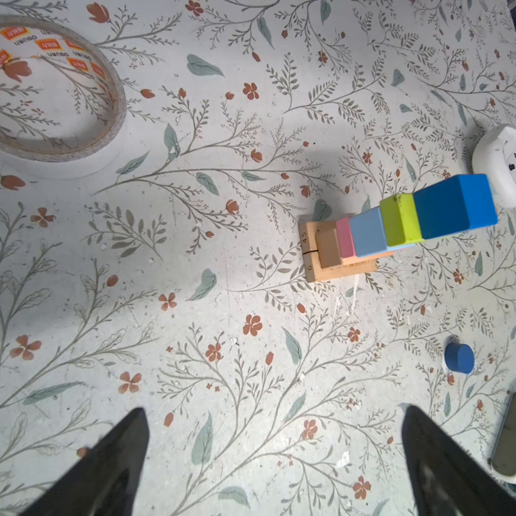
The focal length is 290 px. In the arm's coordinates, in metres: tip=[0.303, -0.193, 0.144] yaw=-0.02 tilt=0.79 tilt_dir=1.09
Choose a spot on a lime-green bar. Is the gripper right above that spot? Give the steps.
Lime-green bar: pixel (399, 212)
Spot straight below the gripper: (196, 373)
Offset right in the image ≈ 0.101 m
Offset up in the image ≈ 0.095 m
Image right, in the arm's axes = (cos(yaw), sin(yaw)) = (cos(-0.02), sin(-0.02)) = (1.000, -0.020)
Image up, in the arm's axes = (-sin(yaw), cos(yaw)) = (0.020, 1.000)
Move = offset right · image right + offset up · image up = 0.101 · (1.000, -0.020) + 0.095 · (0.020, 1.000) = (0.103, 0.093) m
Target = tip + move = (0.303, -0.193) + (0.103, 0.093) = (0.406, -0.100) m
Length of the move = √(0.103² + 0.093²) = 0.139 m
Lined up (within 0.02 m)? 0.139 ≥ 0.02, so no
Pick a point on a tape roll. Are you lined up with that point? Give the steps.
Tape roll: pixel (32, 87)
Spot straight below the gripper: (196, 373)
Offset right in the image ≈ -0.122 m
Offset up in the image ≈ 0.179 m
Image right, in the arm's axes = (cos(yaw), sin(yaw)) = (cos(-0.02), sin(-0.02)) = (1.000, -0.020)
Image up, in the arm's axes = (-sin(yaw), cos(yaw)) = (0.020, 1.000)
Move = offset right · image right + offset up · image up = -0.122 · (1.000, -0.020) + 0.179 · (0.020, 1.000) = (-0.118, 0.181) m
Target = tip + move = (0.303, -0.193) + (-0.118, 0.181) = (0.185, -0.012) m
Length of the move = √((-0.118)² + 0.181²) = 0.216 m
Lined up (within 0.02 m)? 0.216 ≥ 0.02, so no
